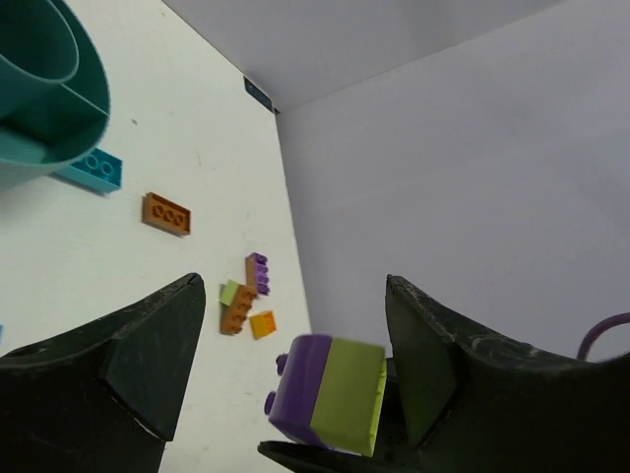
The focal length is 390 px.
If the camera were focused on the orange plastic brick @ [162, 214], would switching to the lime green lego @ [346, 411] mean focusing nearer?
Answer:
yes
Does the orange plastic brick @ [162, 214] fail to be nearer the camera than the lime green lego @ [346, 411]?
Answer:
yes
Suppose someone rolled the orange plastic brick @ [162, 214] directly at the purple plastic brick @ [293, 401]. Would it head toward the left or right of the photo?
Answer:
right
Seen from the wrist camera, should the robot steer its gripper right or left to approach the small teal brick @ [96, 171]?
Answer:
left
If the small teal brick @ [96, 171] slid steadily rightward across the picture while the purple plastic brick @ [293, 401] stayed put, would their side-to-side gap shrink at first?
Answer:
yes
